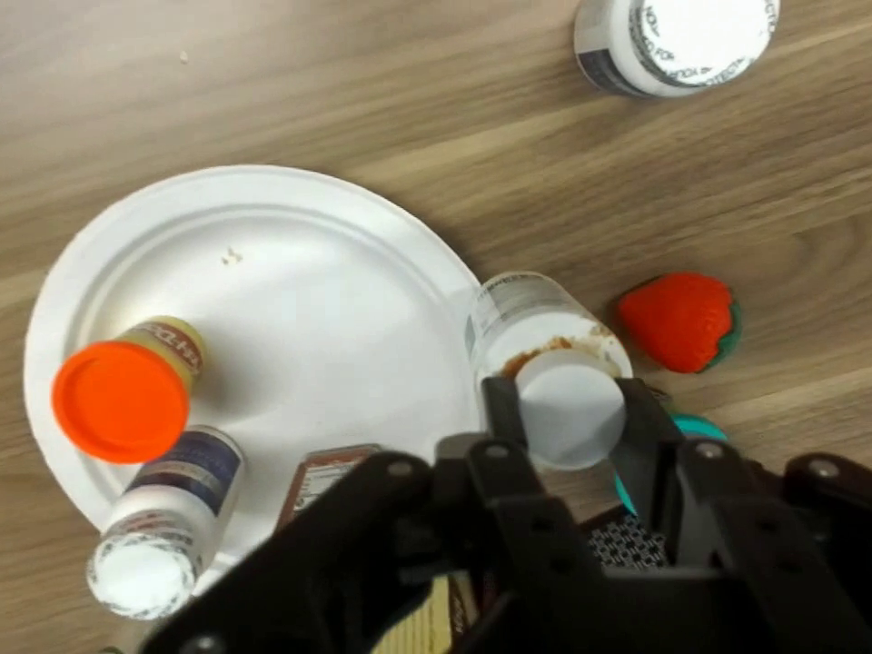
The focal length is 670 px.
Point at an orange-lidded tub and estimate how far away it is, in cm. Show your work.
Location: (123, 396)
Edge pixels: (112, 341), (161, 454)
Span in pixels = √((161 − 112)² + (454 − 341)²) = 123 px
Actual span ≈ 5.0 cm
Depth = focal length × actual span / span in pixels = 670 × 5.0 / 123 = 27.2 cm
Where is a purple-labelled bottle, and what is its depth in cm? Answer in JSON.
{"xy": [171, 521], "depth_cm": 25.8}
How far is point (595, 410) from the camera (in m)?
0.158
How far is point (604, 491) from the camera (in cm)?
34.4
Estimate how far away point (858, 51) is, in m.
0.273
